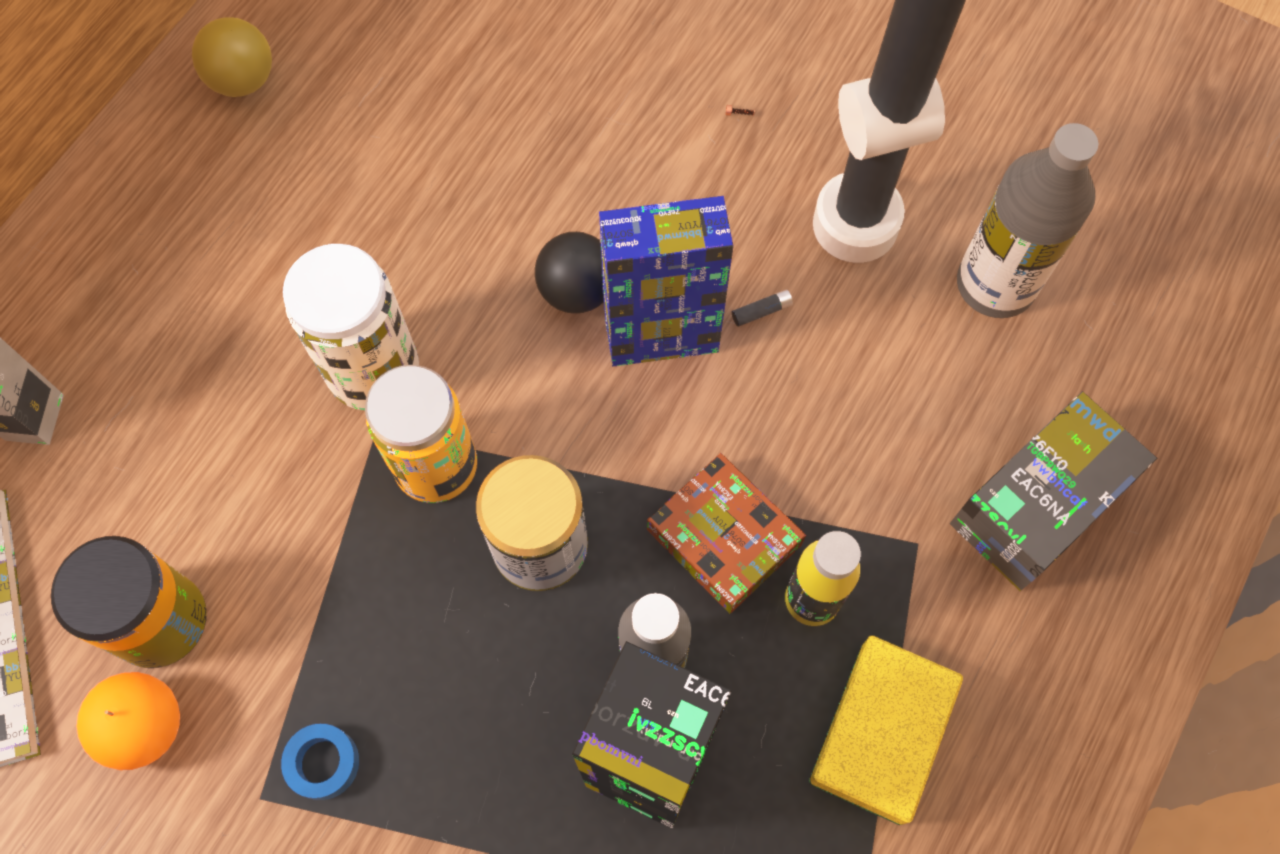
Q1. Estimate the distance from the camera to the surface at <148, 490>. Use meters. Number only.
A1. 1.013

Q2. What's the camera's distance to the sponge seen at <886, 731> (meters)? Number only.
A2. 0.912

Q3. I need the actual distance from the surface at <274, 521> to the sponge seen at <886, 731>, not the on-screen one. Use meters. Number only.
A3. 0.492

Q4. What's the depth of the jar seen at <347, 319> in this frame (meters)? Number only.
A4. 0.902

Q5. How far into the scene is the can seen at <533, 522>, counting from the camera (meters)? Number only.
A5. 0.888

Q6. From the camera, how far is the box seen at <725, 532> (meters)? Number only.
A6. 0.968

